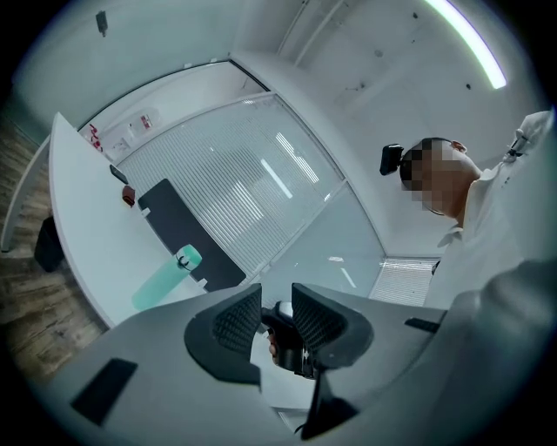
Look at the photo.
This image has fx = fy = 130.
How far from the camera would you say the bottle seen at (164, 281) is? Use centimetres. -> Looks like 23.8 centimetres.
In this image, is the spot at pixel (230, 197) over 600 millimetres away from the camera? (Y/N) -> Y
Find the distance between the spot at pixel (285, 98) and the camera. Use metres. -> 1.157 metres from the camera.
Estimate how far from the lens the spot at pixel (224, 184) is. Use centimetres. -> 84.7 centimetres.
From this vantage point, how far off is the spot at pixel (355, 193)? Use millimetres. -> I'd estimate 1372 millimetres.
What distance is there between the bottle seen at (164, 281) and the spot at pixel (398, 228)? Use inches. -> ~103.9 inches
